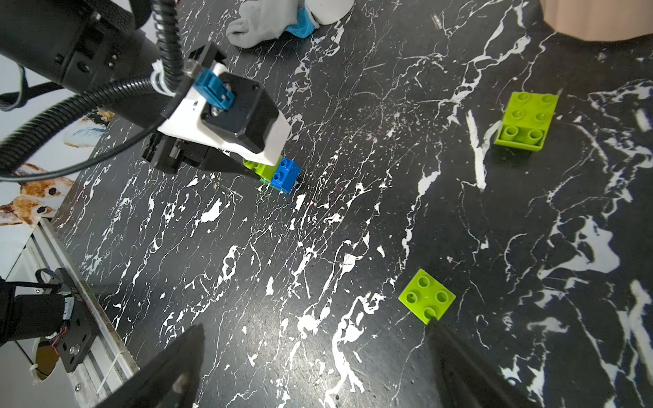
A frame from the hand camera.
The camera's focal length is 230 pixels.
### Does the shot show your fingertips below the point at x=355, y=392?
No

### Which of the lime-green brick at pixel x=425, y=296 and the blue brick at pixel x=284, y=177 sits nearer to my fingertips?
The lime-green brick

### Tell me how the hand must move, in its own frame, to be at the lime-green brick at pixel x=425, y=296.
Right 0.087 m, down 0.058 m, forward 0.076 m

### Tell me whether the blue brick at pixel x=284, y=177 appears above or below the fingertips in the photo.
Above

